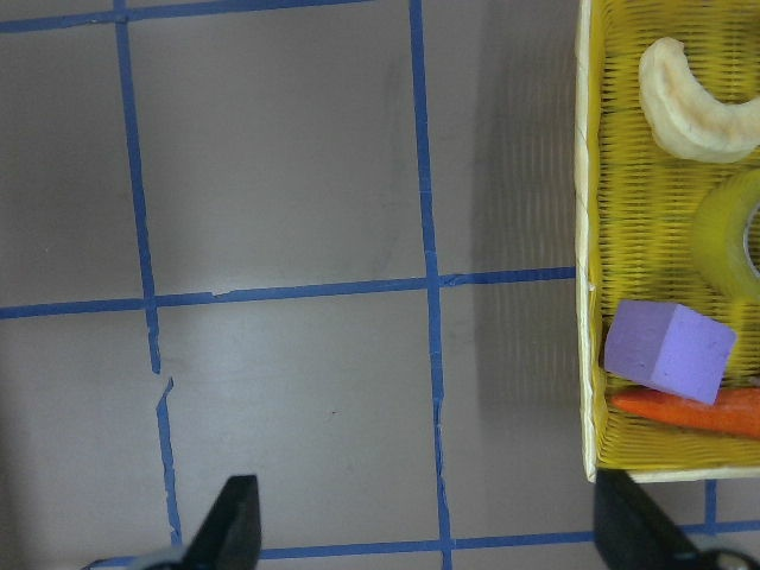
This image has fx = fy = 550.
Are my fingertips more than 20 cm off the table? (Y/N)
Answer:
Y
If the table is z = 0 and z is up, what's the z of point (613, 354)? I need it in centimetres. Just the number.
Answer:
4.1
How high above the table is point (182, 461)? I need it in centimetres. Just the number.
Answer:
0.0
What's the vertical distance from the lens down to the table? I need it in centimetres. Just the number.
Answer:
46.2
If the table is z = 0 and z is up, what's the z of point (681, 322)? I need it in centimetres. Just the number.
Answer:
7.6
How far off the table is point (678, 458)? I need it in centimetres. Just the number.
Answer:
6.3
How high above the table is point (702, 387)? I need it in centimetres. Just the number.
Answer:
7.4
